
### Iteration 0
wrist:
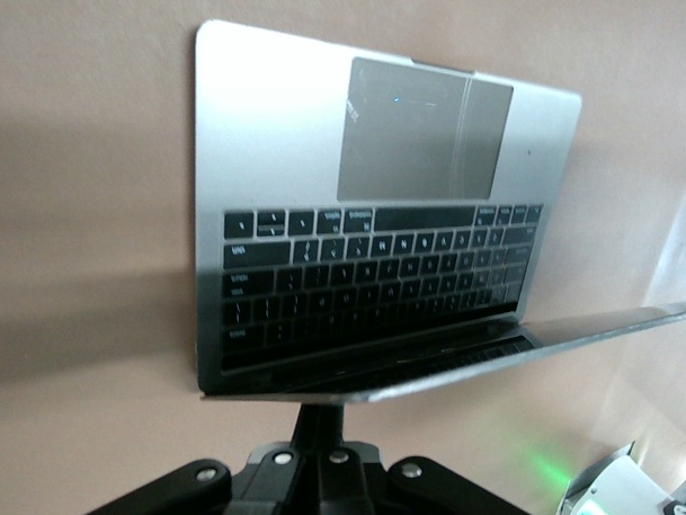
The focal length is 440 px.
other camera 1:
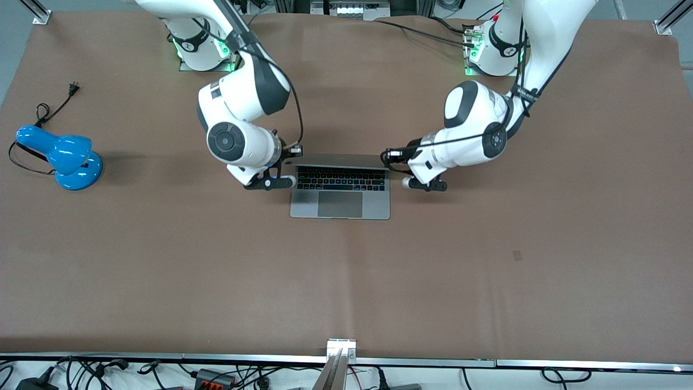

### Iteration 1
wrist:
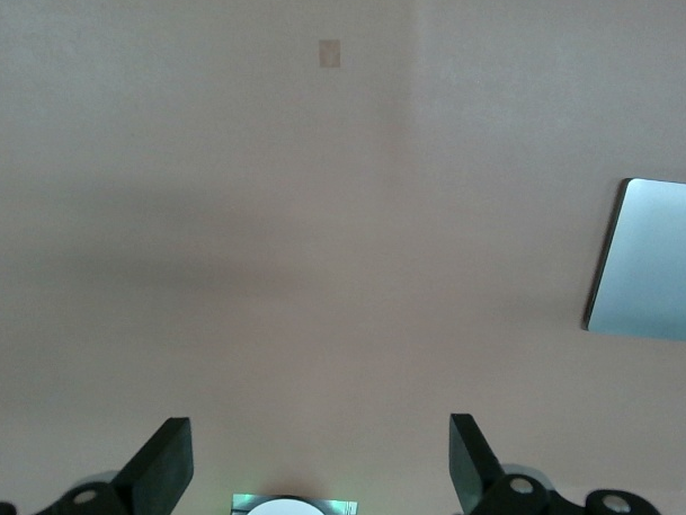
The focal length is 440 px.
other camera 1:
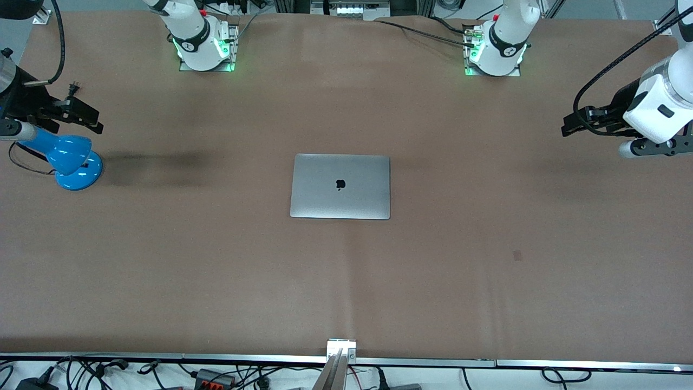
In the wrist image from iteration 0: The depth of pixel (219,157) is 228 mm.
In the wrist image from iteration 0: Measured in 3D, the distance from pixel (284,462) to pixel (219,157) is 162 mm.
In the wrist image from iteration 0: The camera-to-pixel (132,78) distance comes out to 201 mm.
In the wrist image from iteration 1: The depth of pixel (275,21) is 487 mm.
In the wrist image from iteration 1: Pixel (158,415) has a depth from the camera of 631 mm.
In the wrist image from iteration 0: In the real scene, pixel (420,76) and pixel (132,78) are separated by 163 mm, point to point.
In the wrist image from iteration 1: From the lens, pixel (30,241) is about 558 mm away.
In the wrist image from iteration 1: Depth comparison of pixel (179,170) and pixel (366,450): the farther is pixel (366,450).
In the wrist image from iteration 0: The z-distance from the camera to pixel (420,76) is 270 mm.
